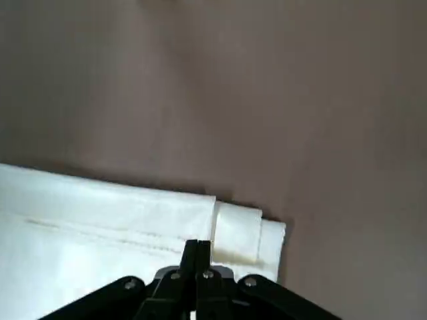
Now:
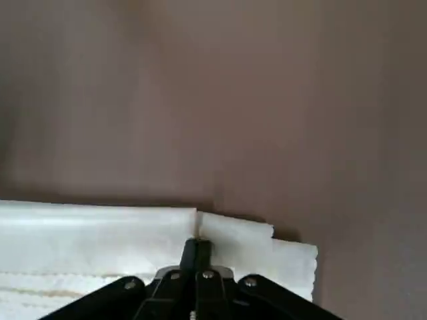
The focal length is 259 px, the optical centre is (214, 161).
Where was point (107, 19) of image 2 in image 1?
[168, 74]
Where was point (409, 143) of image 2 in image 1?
[346, 171]
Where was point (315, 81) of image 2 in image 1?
[294, 127]
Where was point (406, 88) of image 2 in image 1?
[348, 138]
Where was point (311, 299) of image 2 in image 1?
[278, 260]
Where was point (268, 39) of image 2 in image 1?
[268, 98]
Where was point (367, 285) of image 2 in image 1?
[313, 255]
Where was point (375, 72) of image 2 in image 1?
[331, 126]
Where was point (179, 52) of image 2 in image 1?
[212, 100]
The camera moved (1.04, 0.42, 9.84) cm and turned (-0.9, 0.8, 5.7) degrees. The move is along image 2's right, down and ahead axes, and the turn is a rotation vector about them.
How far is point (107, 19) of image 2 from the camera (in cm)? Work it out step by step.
In image 1: (168, 74)
Lens distortion: small
Corrected for the turn = (168, 74) rotated by (0.9, -0.8, -5.7) degrees = (155, 74)
Shift in y = 74 - 19 = 55 px
Pixels from centre = 74 - 161 = -87 px
Depth = (focal length * move down - pixels from centre * move ahead) / shift = (259 * 0.42 - (-87) * 9.84) / 55 = (108.78 - (-856.08)) / 55 = 964.86 / 55 = 17.5 cm
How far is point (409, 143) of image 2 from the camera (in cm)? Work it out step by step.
In image 1: (346, 171)
Lens distortion: small
Corrected for the turn = (346, 171) rotated by (0.9, -0.8, -5.7) degrees = (342, 154)
Shift in x = 342 - 409 = -67 px
Pixels from centre = 342 - 214 = 128 px
Depth = (focal length * move right - pixels from centre * move ahead) / shift = (259 * 1.04 - 128 * 9.84) / (-67) = (269.36 - 1259.52) / (-67) = -990.16 / (-67) = 14.8 cm
